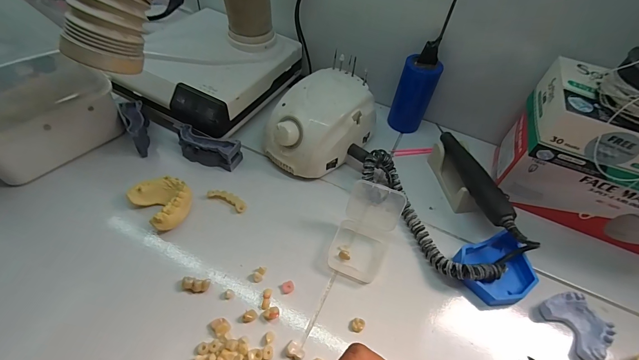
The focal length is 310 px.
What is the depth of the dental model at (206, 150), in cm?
40.3
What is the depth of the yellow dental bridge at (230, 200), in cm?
37.0
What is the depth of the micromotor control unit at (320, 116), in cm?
41.3
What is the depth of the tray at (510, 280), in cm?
32.9
